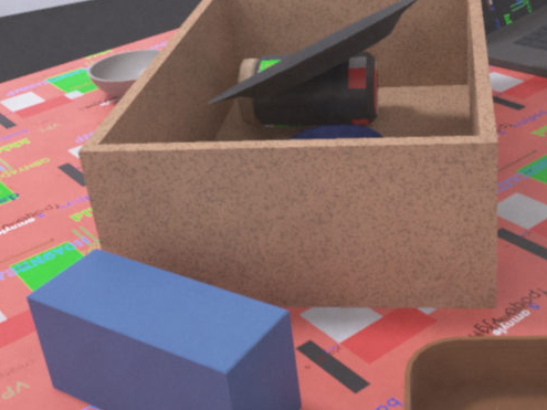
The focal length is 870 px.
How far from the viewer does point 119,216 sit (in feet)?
1.88

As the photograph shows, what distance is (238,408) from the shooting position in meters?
0.45

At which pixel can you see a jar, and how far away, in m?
(316, 96), 0.782 m

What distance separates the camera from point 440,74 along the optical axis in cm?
87.1

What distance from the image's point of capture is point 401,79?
2.891ft

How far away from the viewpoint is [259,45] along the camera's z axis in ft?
2.92

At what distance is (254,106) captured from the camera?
2.633 feet

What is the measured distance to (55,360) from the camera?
52.5 centimetres

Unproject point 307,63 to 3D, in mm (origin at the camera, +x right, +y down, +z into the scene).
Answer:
(25, -102, 623)

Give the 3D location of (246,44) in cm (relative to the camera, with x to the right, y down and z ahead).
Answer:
(-2.7, -16.6, 89.2)

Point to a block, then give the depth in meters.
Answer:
(170, 355), 0.451 meters

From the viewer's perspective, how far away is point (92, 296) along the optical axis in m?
0.50
